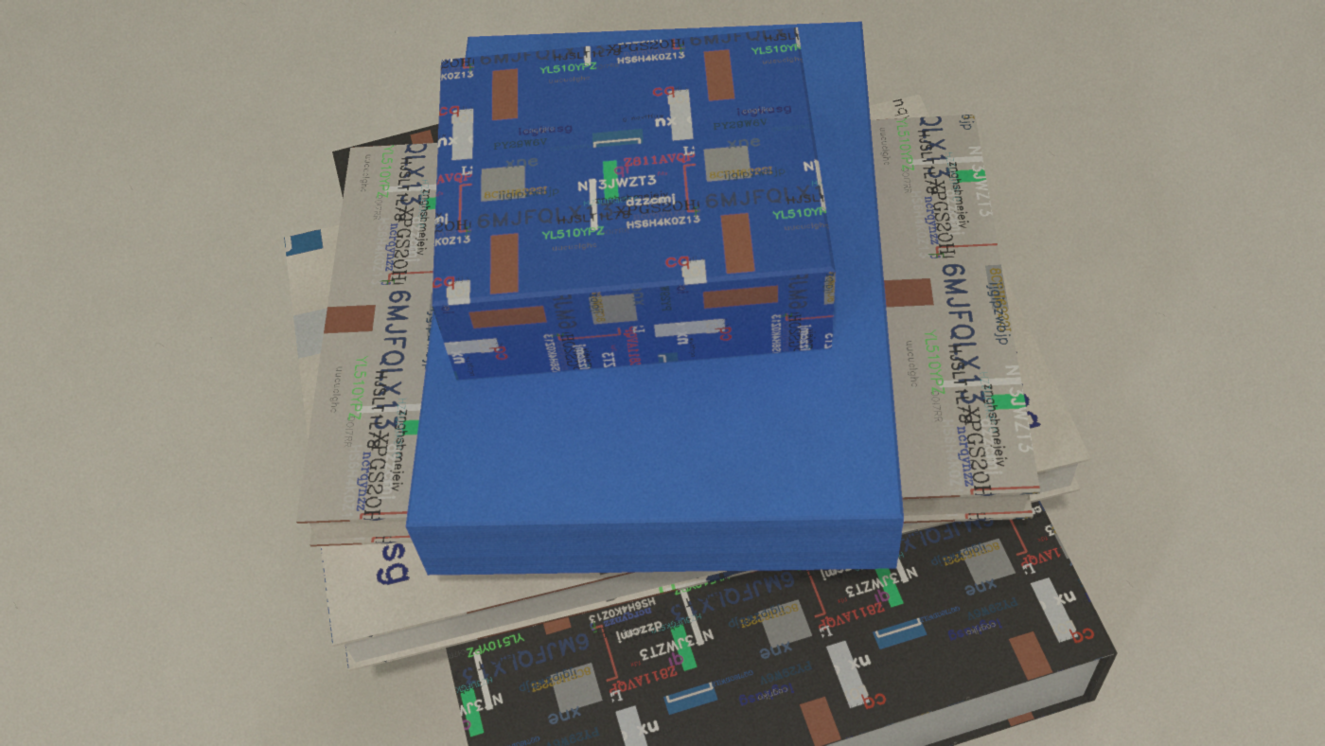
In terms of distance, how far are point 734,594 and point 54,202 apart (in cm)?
28.3

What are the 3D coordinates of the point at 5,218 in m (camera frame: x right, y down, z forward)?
(-0.222, -0.052, 0.495)

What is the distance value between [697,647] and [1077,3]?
0.945 ft

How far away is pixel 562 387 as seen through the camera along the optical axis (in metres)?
0.337

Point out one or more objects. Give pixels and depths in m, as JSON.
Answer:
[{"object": "box", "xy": [629, 206], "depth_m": 0.326}]

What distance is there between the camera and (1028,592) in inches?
14.23

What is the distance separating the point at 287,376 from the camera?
1.481ft

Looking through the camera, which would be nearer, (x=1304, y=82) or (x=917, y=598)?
(x=917, y=598)

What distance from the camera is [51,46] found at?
21.30 inches

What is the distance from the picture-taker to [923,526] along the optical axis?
0.372 m

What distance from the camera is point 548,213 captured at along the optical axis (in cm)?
32.7

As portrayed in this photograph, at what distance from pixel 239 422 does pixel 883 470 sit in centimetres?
21.4

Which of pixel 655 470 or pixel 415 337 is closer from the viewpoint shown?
pixel 655 470

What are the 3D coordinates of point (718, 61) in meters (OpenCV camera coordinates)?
(0.013, -0.074, 0.350)

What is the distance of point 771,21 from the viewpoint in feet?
1.716

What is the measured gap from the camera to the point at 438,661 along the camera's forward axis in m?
0.396

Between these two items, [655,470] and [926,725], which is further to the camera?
[926,725]

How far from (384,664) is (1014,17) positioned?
0.308 meters
